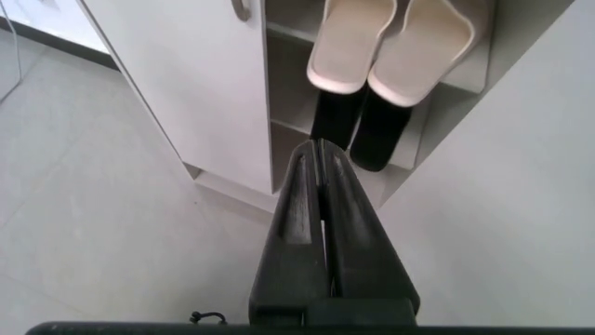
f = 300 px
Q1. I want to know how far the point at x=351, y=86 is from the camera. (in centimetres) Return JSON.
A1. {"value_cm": 37.2}

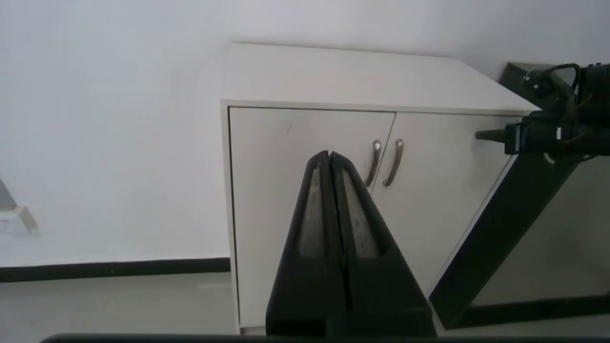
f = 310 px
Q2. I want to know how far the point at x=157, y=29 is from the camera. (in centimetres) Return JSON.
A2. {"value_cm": 57.3}

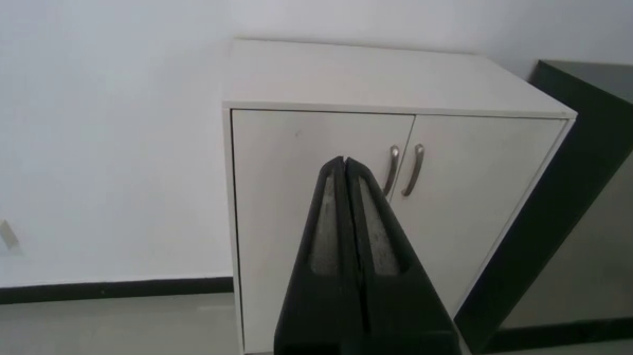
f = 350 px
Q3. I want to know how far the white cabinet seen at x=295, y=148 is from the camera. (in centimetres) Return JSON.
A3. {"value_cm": 43.7}

